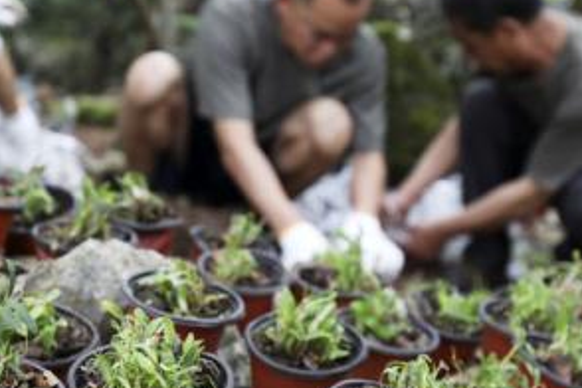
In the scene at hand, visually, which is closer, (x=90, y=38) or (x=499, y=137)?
(x=499, y=137)

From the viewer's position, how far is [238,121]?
386 cm

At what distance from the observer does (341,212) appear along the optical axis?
14.8 ft

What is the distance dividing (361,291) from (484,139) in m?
1.97

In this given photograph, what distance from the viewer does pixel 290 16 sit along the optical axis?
396 cm

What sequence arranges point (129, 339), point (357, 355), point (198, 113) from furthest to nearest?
1. point (198, 113)
2. point (357, 355)
3. point (129, 339)

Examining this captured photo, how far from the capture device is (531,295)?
2799mm

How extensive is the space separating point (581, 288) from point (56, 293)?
1630 millimetres

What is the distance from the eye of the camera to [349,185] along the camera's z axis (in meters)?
4.74

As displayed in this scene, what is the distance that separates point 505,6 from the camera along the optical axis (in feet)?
13.0

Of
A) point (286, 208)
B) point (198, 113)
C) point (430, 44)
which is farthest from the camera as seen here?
point (430, 44)

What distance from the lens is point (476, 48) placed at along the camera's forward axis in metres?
4.15

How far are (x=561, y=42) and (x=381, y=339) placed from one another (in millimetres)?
2132

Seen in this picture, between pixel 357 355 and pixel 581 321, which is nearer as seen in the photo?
pixel 357 355

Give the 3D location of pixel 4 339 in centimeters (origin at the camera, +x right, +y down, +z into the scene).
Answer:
(-57, 29, 191)

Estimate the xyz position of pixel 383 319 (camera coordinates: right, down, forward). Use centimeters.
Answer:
(24, 34, 262)

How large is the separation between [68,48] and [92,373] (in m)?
5.75

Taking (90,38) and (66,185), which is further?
(90,38)

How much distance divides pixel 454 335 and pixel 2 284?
4.70 feet

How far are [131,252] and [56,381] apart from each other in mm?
740

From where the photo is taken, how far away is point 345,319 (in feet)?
8.51

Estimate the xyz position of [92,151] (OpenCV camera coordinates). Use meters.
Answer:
(-1.17, -0.25, 5.72)

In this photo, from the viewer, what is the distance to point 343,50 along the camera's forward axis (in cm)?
427
